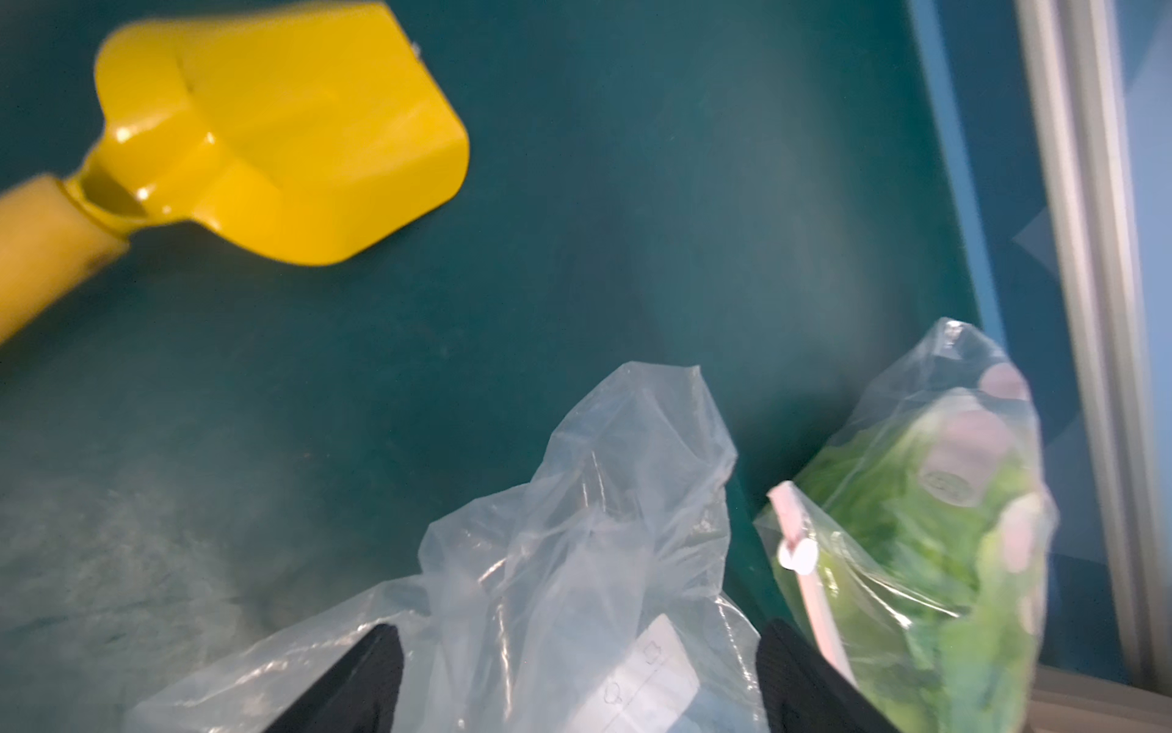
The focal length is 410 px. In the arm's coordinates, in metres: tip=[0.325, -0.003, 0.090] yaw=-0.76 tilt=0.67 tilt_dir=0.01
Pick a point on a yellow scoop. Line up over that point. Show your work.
Yellow scoop: pixel (287, 131)
Going straight down, the gripper lands at: (482, 528)
Gap right in the image ≈ -0.059 m
Gap up in the image ≈ 0.119 m
Image right, in the arm's axes = (cos(yaw), sin(yaw)) = (cos(-0.76), sin(-0.76)) = (0.725, -0.689)
Image up, in the arm's axes = (-sin(yaw), cos(yaw)) = (0.689, 0.725)
Move = gap right × image right + gap up × image up = -0.059 × (0.725, -0.689) + 0.119 × (0.689, 0.725) = (0.039, 0.127) m
Goal = tip + move = (0.325, -0.003) + (0.039, 0.127) = (0.364, 0.124) m
Length of the move = √(0.039² + 0.127²) = 0.133 m
Lined up before the move (within 0.02 m)? 0.133 ≥ 0.02, so no
